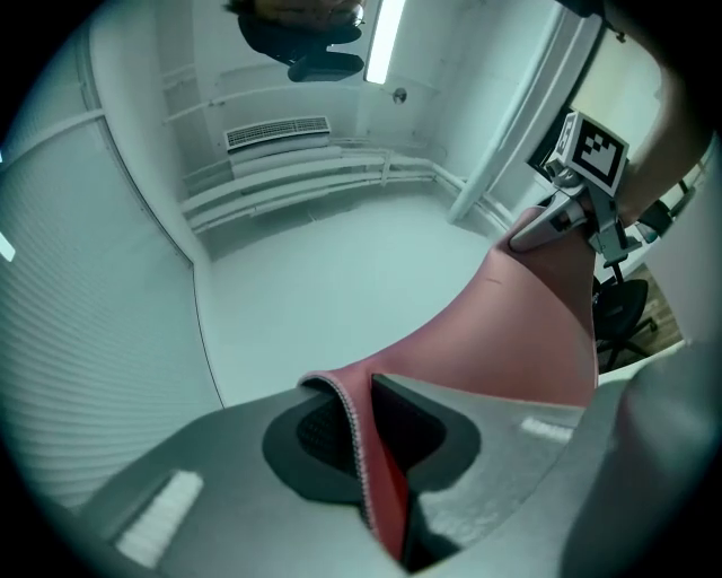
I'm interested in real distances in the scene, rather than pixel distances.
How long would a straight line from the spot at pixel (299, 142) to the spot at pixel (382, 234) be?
approx 113 cm
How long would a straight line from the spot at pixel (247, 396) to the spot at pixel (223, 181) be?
approx 166 cm
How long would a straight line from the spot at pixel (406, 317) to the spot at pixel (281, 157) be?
approx 159 cm
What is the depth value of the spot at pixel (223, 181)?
The camera is 108 cm from the spot at pixel (223, 181).
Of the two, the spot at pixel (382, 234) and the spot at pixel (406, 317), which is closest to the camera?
The spot at pixel (406, 317) sits closer.
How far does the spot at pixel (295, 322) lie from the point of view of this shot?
The spot at pixel (295, 322) sits about 106 cm away.
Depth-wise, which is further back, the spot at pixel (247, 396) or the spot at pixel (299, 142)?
The spot at pixel (299, 142) is deeper.
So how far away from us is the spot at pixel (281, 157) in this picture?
It's roughly 107 cm from the lens.
